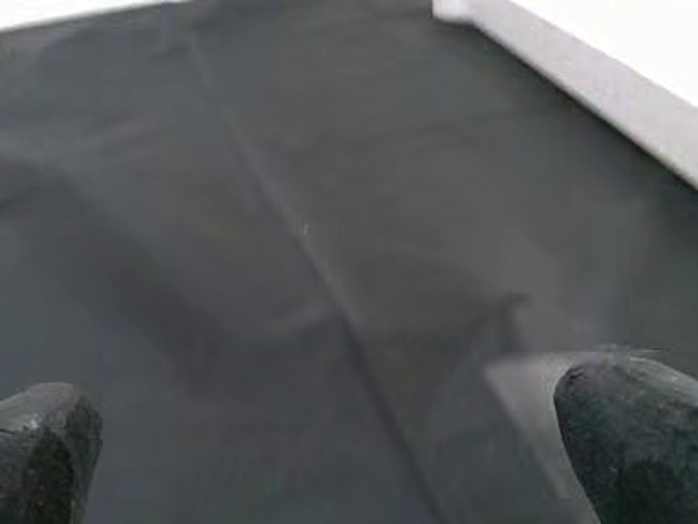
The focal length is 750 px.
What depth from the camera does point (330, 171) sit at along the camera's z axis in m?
0.356

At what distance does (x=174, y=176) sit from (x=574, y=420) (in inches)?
11.66

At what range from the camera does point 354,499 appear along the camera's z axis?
0.197 m

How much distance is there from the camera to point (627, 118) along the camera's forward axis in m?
0.352

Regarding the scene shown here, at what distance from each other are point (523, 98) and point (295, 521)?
0.280m

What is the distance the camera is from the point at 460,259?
0.943ft

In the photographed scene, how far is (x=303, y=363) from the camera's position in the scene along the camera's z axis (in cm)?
24.3

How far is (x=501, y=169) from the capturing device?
34.3 centimetres

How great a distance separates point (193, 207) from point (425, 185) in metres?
0.105

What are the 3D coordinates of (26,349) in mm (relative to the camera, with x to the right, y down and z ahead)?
(-118, 32, 263)

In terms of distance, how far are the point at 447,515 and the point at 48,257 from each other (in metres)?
0.205

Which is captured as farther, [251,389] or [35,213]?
[35,213]

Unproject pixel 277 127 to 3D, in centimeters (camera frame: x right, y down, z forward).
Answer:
(-3.9, -7.1, 40.4)

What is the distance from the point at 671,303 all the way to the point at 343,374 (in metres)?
0.113

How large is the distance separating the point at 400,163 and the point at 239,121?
0.352 feet

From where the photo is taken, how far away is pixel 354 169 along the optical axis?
355 mm

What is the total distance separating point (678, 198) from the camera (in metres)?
0.309

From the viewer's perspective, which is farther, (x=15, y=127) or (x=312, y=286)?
(x=15, y=127)

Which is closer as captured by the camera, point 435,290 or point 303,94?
point 435,290

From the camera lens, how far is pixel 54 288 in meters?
0.291

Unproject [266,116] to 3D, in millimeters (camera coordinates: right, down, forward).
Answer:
(-46, -80, 416)
